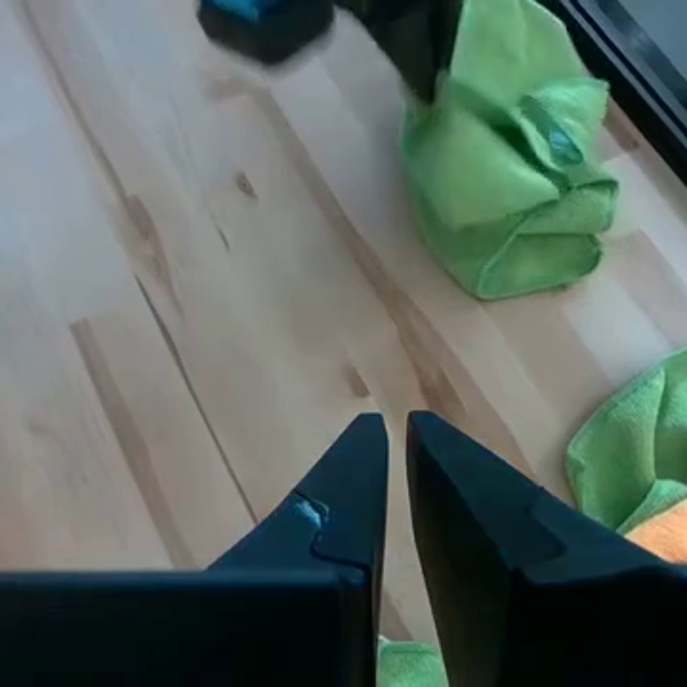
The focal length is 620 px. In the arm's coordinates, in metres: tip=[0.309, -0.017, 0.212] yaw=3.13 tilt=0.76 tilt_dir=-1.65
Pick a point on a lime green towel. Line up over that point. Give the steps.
Lime green towel: pixel (411, 659)
Going straight down, the gripper lands at: (344, 547)
Error right in the image ~ 0.031 m
Error up in the image ~ -0.050 m
Image right, in the arm's axes = (cos(yaw), sin(yaw)) = (cos(3.13), sin(3.13)) = (-1.000, 0.012)
Image up, in the arm's axes = (-sin(yaw), cos(yaw)) = (-0.012, -1.000)
Move = error right * image right + error up * image up = 0.031 * (-1.000, 0.012) + (-0.050) * (-0.012, -1.000) = (-0.030, 0.050) m
Target = tip + move = (0.309, -0.017) + (-0.030, 0.050) = (0.279, 0.033) m
Distance to move = sqrt((-0.030)**2 + 0.050**2) = 0.058 m
Lined up before the move (within 0.02 m)? 0.058 >= 0.02, so no
